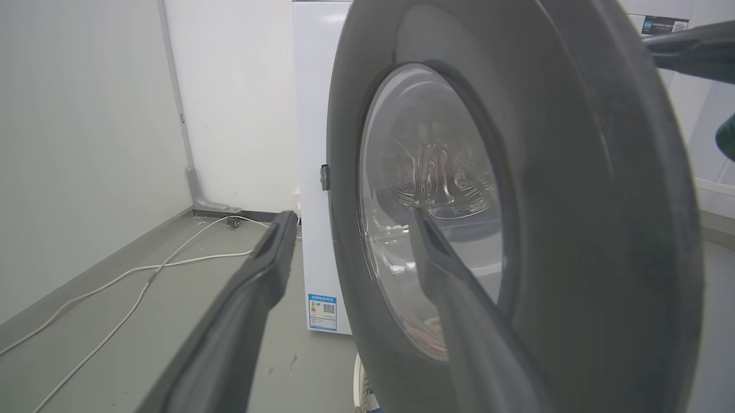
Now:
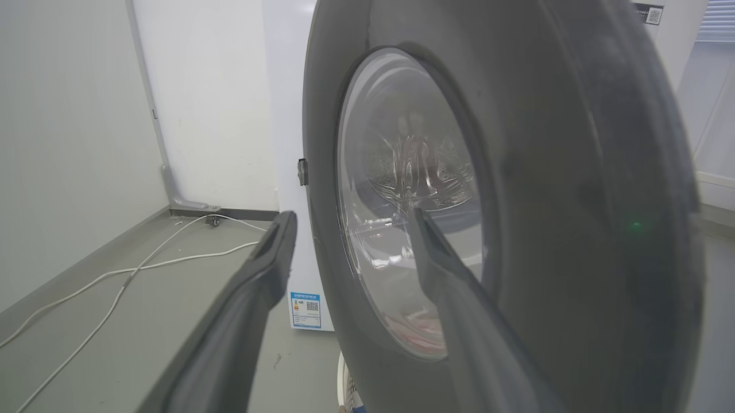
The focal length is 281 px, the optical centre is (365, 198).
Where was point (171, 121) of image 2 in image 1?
[198, 125]
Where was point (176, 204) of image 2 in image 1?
[199, 205]
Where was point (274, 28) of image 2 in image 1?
[303, 40]
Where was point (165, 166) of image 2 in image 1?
[190, 168]
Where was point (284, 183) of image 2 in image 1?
[307, 188]
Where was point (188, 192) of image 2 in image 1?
[211, 193]
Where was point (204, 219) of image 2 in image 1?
[225, 220]
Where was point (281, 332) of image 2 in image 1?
[297, 333]
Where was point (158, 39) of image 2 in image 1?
[188, 47]
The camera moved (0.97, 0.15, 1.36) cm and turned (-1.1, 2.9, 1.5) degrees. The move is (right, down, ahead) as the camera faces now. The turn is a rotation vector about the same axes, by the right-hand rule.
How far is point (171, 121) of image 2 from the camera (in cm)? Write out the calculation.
Match in image 1: (198, 125)
Lens distortion: small
With the camera's turn undone = (198, 125) rotated by (1.1, -2.9, -1.5) degrees = (175, 121)
Parallax in x = 175 − 171 = 4 px, too small to triangulate
Depth ≈ 105.5 cm
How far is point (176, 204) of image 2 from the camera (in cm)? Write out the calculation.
Match in image 1: (199, 205)
Lens distortion: small
With the camera's turn undone = (199, 205) rotated by (1.1, -2.9, -1.5) degrees = (179, 204)
Parallax in x = 179 − 176 = 3 px, too small to triangulate
Depth ≈ 121.0 cm
